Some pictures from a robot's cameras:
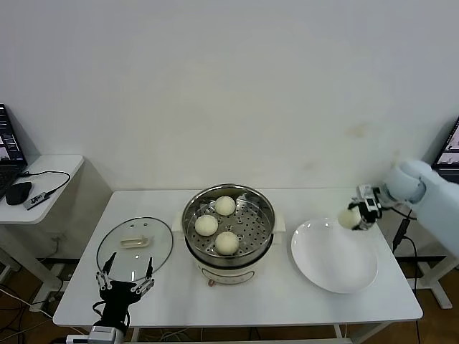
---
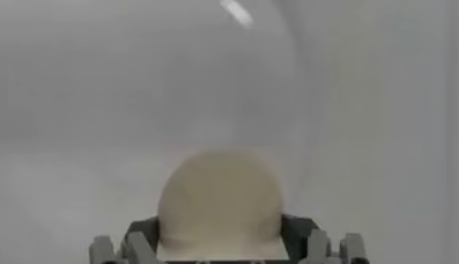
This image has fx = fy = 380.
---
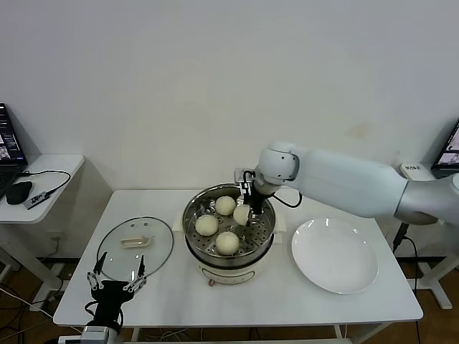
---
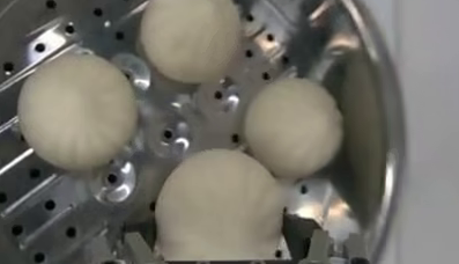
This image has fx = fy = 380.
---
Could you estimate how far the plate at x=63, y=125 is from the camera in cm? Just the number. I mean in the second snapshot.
29.8
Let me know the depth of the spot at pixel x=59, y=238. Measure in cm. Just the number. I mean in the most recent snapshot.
24.1
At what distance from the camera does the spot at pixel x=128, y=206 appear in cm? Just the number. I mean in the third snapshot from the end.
31.9
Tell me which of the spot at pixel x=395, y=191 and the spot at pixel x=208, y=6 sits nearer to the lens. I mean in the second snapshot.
spot at pixel x=208, y=6
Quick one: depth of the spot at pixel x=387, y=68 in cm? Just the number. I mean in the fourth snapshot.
26.4
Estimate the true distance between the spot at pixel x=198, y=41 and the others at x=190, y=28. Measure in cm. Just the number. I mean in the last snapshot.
1.0
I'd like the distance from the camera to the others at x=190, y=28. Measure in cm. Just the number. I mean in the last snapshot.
24.8
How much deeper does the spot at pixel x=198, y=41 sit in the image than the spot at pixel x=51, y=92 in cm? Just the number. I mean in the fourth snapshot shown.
3.8
